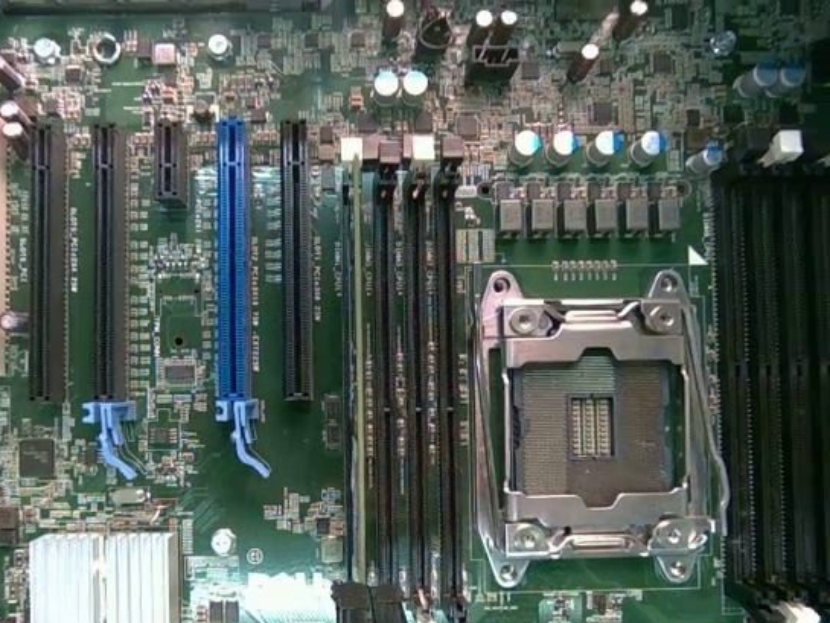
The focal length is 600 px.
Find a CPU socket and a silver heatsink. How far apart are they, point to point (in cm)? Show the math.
CPU socket: at (593, 412), depth ~ 19.8 cm
Silver heatsink: at (104, 600), depth ~ 18.8 cm
Gap across the image ~ 16.9 cm
Depth gap = 19.8 - 18.8 = 1.0 cm
Straight-line distance = sqrt(gap across the image**2 + depth gap**2) = sqrt(16.9**2 + 1.0**2) = 16.9 cm
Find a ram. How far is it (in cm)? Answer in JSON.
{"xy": [358, 366], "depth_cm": 19.5}
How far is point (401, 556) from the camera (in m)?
0.196
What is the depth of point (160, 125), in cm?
19.4
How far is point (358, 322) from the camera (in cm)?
19.4
